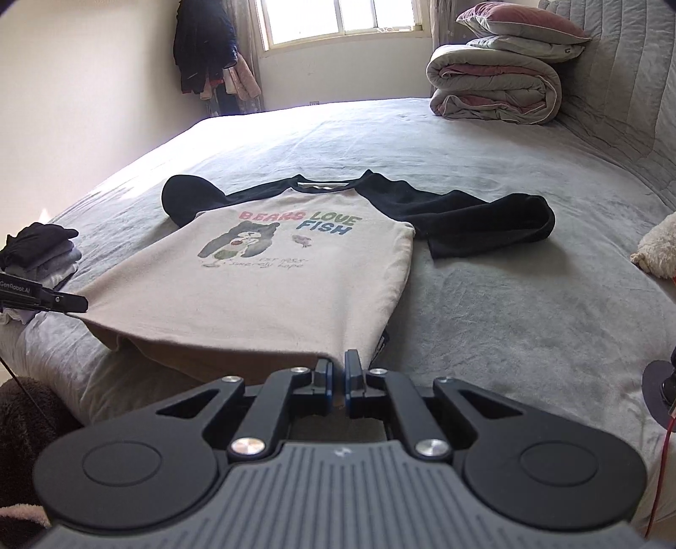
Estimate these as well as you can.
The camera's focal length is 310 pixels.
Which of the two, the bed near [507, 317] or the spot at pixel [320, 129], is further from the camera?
The spot at pixel [320, 129].
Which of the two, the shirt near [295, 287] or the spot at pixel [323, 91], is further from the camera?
The spot at pixel [323, 91].
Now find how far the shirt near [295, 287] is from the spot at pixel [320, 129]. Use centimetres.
Approximately 90.6 cm.
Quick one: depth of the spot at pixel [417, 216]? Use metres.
Approximately 0.396 m.
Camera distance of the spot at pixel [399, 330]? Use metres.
Approximately 0.278 m.
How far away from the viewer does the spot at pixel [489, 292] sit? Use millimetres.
Approximately 299 mm.
